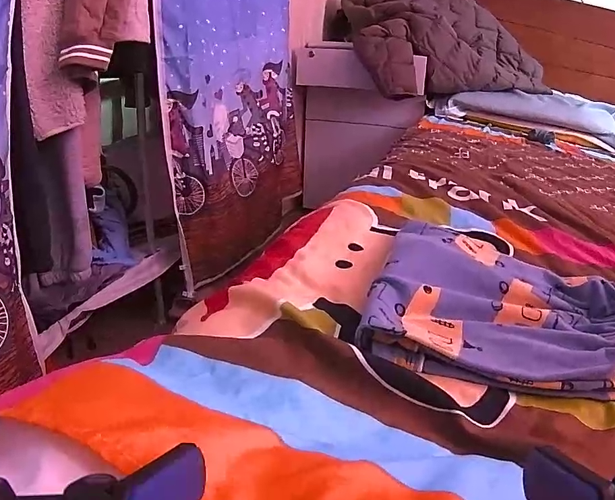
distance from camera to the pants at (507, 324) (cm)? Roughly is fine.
About 33cm.
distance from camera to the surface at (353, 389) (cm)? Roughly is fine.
About 26cm.
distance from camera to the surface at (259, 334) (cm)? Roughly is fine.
About 31cm.
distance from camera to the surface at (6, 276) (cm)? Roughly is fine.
About 57cm.
